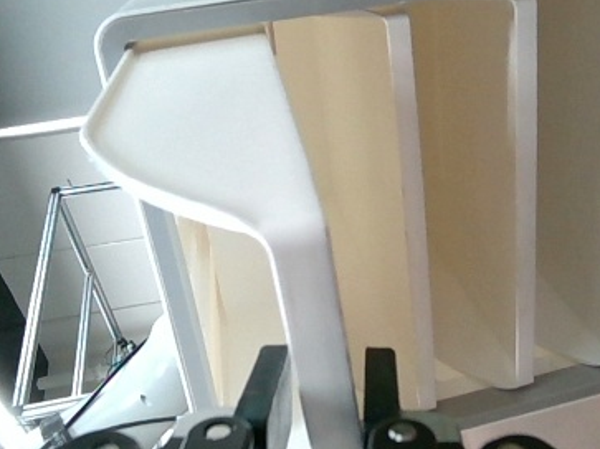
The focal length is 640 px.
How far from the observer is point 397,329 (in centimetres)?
39.3

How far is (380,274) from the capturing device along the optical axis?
1.291ft

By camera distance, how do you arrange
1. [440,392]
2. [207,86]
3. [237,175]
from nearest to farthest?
[237,175]
[207,86]
[440,392]

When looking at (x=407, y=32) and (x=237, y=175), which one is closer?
(x=237, y=175)

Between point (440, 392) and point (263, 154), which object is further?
point (440, 392)

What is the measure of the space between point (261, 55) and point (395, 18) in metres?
0.073

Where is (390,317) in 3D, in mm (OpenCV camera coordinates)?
(57, 57, 397)

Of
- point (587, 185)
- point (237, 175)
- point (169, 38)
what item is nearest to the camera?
point (237, 175)

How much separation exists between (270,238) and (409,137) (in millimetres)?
200

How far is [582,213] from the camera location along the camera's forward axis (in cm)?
40.4

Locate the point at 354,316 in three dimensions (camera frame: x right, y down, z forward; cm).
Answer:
(3.7, 6.0, 43.3)

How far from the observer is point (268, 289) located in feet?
1.344

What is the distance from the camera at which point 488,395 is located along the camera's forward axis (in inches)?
16.45

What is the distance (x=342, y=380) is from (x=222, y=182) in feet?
0.183

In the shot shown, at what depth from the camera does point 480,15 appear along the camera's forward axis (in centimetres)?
33.9

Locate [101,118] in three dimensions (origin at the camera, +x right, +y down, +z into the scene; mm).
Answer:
(-65, -35, 215)

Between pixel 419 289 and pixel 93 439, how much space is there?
267 millimetres

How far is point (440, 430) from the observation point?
0.131 metres

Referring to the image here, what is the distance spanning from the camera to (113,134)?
0.200m

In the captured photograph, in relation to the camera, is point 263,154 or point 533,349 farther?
point 533,349

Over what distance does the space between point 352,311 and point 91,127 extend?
0.264 m

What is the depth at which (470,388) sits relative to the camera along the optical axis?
42.2cm

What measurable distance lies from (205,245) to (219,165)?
8.88 inches
